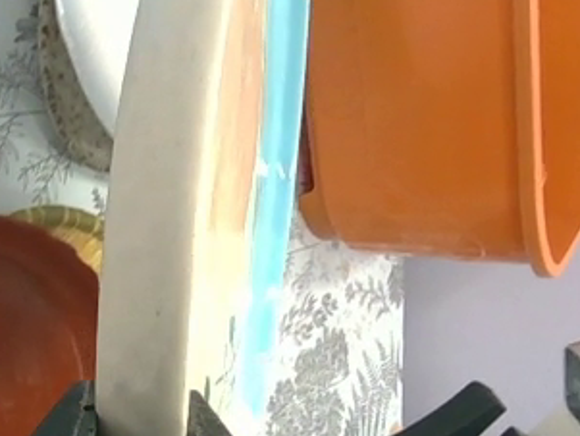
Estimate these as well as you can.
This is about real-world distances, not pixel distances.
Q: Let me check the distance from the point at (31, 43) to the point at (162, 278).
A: 26.8 centimetres
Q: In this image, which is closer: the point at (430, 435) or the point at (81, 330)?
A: the point at (81, 330)
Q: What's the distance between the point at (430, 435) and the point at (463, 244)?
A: 18.1 centimetres
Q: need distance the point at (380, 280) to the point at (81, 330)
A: 45.9 centimetres
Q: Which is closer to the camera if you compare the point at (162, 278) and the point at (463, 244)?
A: the point at (162, 278)
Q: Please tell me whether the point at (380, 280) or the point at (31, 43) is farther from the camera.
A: the point at (380, 280)
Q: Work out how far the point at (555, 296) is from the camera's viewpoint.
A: 78.8 centimetres
